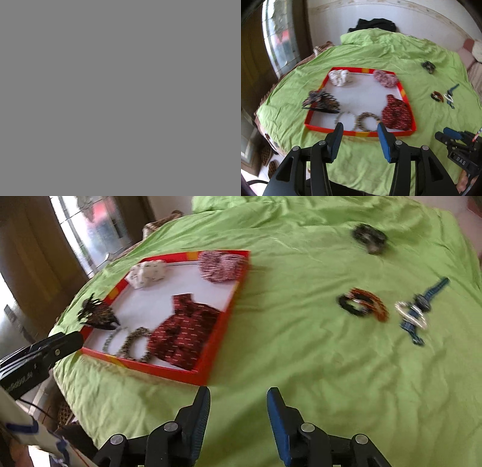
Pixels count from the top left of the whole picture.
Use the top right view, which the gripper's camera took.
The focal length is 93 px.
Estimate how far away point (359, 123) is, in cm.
21.5
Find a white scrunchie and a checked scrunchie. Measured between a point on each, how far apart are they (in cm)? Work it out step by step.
White scrunchie: at (338, 77), depth ≈ 28.8 cm
Checked scrunchie: at (385, 77), depth ≈ 31.5 cm
Offset across the image ≈ 16.2 cm
Depth offset = 31.5 − 28.8 = 2.7 cm
Total distance = √(offset across the image² + depth offset²) = √(16.2² + 2.7²) = 16.4 cm
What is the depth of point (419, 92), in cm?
31.6
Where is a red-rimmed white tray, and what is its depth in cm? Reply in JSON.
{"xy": [361, 133], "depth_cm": 18.5}
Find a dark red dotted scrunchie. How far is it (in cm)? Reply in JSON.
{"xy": [397, 112], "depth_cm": 21.2}
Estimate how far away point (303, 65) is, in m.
0.426
